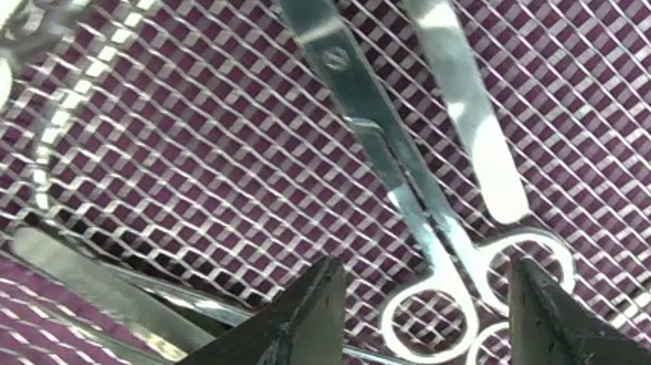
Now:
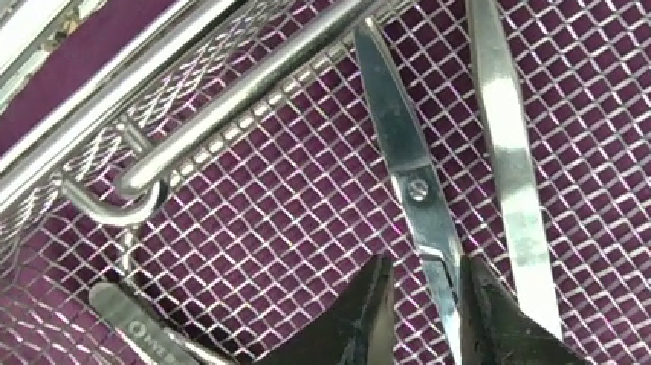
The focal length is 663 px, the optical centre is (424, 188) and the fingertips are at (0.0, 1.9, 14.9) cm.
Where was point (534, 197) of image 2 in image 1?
[460, 41]
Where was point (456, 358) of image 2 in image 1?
[419, 237]
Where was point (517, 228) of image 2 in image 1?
[448, 78]
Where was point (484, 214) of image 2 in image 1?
[412, 73]
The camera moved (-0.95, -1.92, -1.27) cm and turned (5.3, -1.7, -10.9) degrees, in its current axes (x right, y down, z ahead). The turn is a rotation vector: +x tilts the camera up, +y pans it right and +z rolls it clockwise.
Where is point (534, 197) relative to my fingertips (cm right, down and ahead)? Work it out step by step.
Match in image 1: (460, 41)
Lens distortion: small
With the camera's turn undone = (460, 41) rotated by (-5.3, 1.7, 10.9) degrees = (500, 115)
Disparity in y = 115 - 197 = -82 px
Pixels from centre = 115 - 188 = -73 px
Depth = (focal length * move down - pixels from centre * move ahead) / disparity = (663 * (-1.92) - (-73) * (-1.27)) / (-82) = (-1272.96 - 92.71) / (-82) = -1365.67 / (-82) = 16.7 cm
Right of the camera = (x - centre x) * depth / focal length = (534 - 424) * 16.7 / 663 = 2.8 cm
Down from the camera = (y - centre y) * depth / focal length = (197 - 188) * 16.7 / 663 = 0.2 cm
Offset = (right, down, depth) - fingertips = (2.8, 0.2, 16.7) - (0.0, 1.9, 14.9) = (2.8, -1.7, 1.8) cm
Would closing now pinch that exact spot? no
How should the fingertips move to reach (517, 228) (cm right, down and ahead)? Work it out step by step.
Match in image 1: (448, 78)
Lens distortion: small
With the camera's turn undone = (448, 78) rotated by (-5.3, 1.7, 10.9) degrees = (482, 148)
Disparity in y = 148 - 228 = -80 px
Pixels from centre = 148 - 188 = -40 px
Depth = (focal length * move down - pixels from centre * move ahead) / disparity = (663 * (-1.92) - (-40) * (-1.27)) / (-80) = (-1272.96 - 50.8) / (-80) = -1323.76 / (-80) = 16.5 cm
Right of the camera = (x - centre x) * depth / focal length = (517 - 424) * 16.5 / 663 = 2.3 cm
Down from the camera = (y - centre y) * depth / focal length = (228 - 188) * 16.5 / 663 = 1.0 cm
Offset = (right, down, depth) - fingertips = (2.3, 1.0, 16.5) - (0.0, 1.9, 14.9) = (2.3, -0.9, 1.6) cm
Would closing now pinch that exact spot? no
